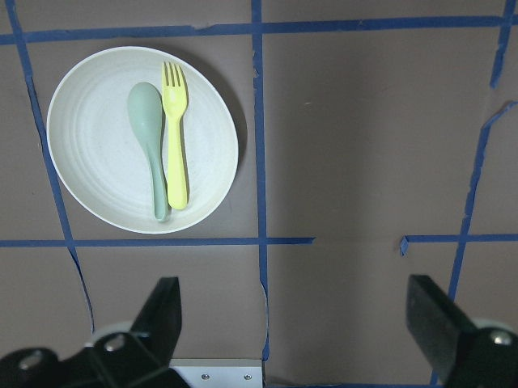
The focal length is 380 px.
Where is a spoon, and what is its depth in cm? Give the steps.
Location: (144, 103)
Endpoints: (142, 82), (155, 217)
Size in the image = sqrt((155 - 142)^2 + (217 - 82)^2) = 136 px
True size: about 14.6 cm
Distance from the camera = focal length * true size / size in the image = 380 * 14.6 / 136 = 40.8 cm
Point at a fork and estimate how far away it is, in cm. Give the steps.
Location: (173, 80)
Endpoints: (174, 64), (174, 208)
Size in the image = 208 - 64 = 144 px
True size: about 15.4 cm
Distance from the camera = focal length * true size / size in the image = 380 * 15.4 / 144 = 40.6 cm
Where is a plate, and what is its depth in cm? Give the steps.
Location: (99, 162)
Endpoints: (48, 140), (236, 140)
Size in the image = 236 - 48 = 188 px
True size: about 19.3 cm
Distance from the camera = focal length * true size / size in the image = 380 * 19.3 / 188 = 39.0 cm
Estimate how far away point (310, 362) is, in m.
0.530
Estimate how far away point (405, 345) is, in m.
0.514
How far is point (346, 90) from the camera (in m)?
0.386
